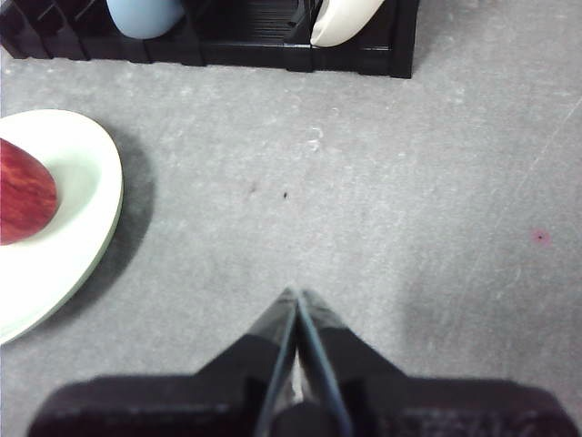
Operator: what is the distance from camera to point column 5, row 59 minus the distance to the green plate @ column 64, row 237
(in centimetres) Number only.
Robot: 13
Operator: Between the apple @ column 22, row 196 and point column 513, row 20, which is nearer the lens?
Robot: apple @ column 22, row 196
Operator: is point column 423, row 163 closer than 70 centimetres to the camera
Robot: yes
